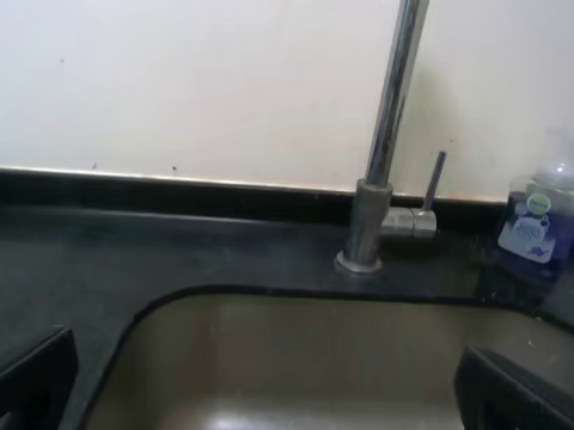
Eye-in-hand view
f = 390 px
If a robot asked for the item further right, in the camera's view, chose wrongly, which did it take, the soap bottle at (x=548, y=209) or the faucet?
the faucet
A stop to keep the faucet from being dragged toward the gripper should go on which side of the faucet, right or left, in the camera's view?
left
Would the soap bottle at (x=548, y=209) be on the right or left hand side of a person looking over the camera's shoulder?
right
